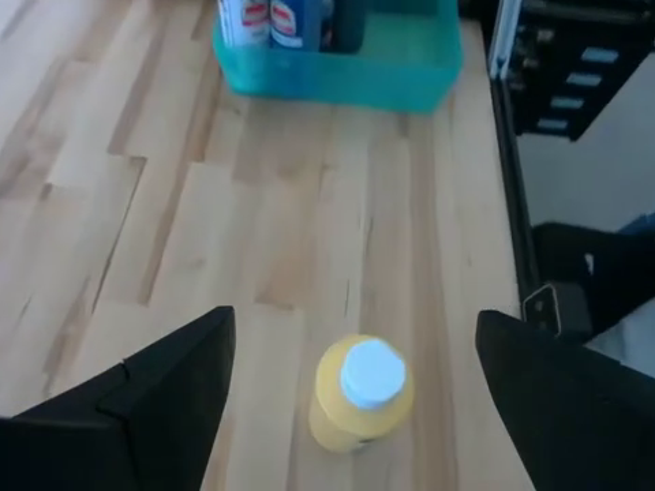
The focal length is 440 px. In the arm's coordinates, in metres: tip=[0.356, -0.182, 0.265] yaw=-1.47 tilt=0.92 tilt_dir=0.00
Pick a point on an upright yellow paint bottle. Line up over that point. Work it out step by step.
Upright yellow paint bottle: pixel (358, 396)
Where the gripper would land: (289, 460)
Offset right in the image ~ 0.020 m
Offset up in the image ~ 0.007 m
Image right, in the arm's axes = (cos(yaw), sin(yaw)) = (cos(-1.47), sin(-1.47)) = (0.101, -0.995)
Image up, in the arm's axes = (-sin(yaw), cos(yaw)) = (0.995, 0.101)
Move = offset right * image right + offset up * image up = 0.020 * (0.101, -0.995) + 0.007 * (0.995, 0.101) = (0.009, -0.019) m
Target = tip + move = (0.356, -0.182) + (0.009, -0.019) = (0.365, -0.201) m
Length of the move = sqrt(0.009**2 + (-0.019)**2) = 0.021 m
Already lined up (within 0.02 m)? 0.021 >= 0.02, so no
